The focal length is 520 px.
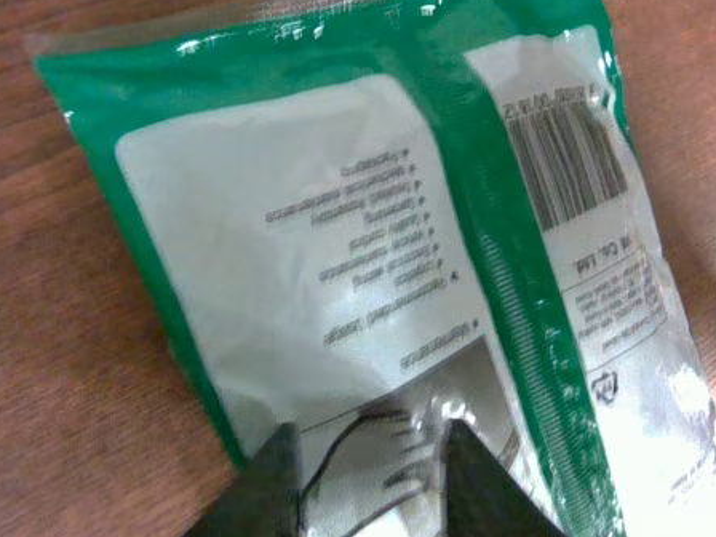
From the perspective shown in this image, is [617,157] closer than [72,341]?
No

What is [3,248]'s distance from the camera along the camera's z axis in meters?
0.103

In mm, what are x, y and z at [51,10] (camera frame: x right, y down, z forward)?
(-63, -53, 108)

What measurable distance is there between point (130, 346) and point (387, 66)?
0.268ft

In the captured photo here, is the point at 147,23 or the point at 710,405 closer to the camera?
the point at 147,23

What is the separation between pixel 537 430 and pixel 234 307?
2.92 inches

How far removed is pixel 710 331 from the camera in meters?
0.166

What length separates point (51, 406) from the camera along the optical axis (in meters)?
0.105

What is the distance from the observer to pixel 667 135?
16.4 centimetres

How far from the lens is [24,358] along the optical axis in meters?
0.104

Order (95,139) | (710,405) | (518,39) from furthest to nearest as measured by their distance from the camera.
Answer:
1. (710,405)
2. (518,39)
3. (95,139)

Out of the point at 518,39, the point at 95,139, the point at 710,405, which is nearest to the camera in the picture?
the point at 95,139

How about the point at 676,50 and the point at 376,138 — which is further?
the point at 676,50

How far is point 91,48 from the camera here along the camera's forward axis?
0.358 feet

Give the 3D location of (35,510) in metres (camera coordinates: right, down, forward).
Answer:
(-0.063, 0.048, 0.103)

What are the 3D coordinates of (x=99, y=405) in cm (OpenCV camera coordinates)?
(-5.3, 2.8, 10.8)

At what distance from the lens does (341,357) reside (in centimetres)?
10.3

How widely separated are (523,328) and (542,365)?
0.033ft

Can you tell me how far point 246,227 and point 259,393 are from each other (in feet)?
0.106

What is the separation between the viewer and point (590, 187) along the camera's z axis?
0.127 meters

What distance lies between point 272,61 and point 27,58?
1.93 inches

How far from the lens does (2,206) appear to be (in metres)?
0.104

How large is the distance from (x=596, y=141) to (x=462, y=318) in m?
0.060
